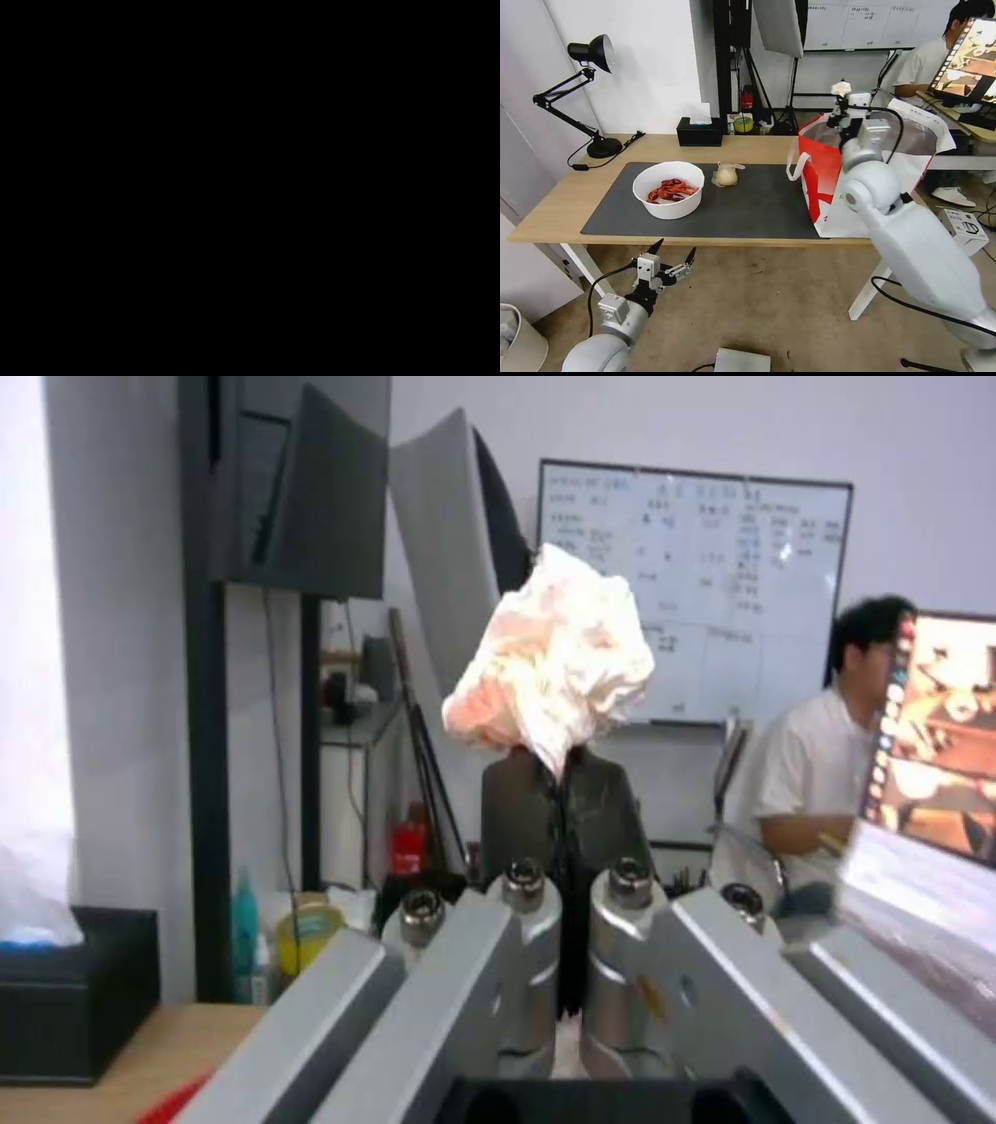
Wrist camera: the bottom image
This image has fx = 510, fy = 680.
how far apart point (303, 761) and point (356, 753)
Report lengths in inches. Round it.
roughly 17 inches
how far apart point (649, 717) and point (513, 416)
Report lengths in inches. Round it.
roughly 55 inches
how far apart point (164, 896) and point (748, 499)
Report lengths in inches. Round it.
roughly 109 inches
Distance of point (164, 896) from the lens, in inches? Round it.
roughly 30 inches
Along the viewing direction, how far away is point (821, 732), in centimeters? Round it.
roughly 162 centimeters
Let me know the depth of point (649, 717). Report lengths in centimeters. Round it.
roughly 276 centimeters
